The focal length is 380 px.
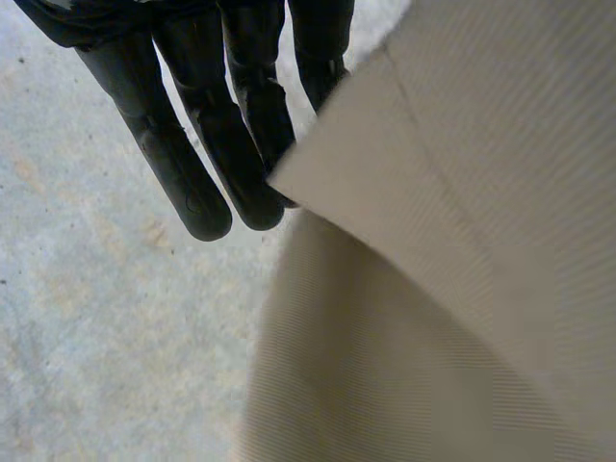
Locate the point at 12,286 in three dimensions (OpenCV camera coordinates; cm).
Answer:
(-38.7, 6.8, 49.0)

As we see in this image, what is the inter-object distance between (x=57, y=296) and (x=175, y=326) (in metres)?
0.160

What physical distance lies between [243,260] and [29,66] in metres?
0.427

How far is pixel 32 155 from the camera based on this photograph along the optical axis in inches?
20.59

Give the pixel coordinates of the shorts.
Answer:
(461, 288)

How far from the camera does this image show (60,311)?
486 millimetres

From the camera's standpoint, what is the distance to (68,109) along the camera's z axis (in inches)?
21.16

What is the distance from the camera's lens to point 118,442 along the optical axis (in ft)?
1.511

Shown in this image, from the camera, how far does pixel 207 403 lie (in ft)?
1.556

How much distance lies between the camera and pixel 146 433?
464mm

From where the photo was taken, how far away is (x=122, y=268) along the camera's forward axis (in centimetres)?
50.0

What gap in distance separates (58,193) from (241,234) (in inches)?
10.15

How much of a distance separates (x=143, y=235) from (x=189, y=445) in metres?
0.274

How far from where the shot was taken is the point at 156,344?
0.485 m

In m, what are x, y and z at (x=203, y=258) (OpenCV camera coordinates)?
(-0.142, 0.033, 0.508)
